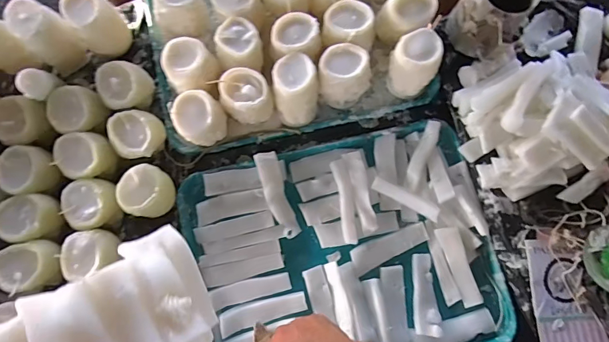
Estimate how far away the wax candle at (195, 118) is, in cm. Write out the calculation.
Endpoints: (170, 118), (227, 118)
Physical span: about 8.4 cm
Apparent span = 227 - 170 = 57 px
Focal length: about 410 px
Depth = focal length * physical span / apparent span = 410 * 8.4 / 57 = 60.4 cm
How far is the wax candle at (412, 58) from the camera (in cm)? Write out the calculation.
Endpoints: (435, 31), (393, 94)
Physical span: about 11.4 cm
Apparent span = sqrt((435 - 393)^2 + (94 - 31)^2) = 76 px
Depth = focal length * physical span / apparent span = 410 * 11.4 / 76 = 61.5 cm
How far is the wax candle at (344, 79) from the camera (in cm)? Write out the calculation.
Endpoints: (344, 42), (344, 108)
Physical span: about 10.0 cm
Apparent span = 108 - 42 = 66 px
Depth = focal length * physical span / apparent span = 410 * 10.0 / 66 = 62.1 cm
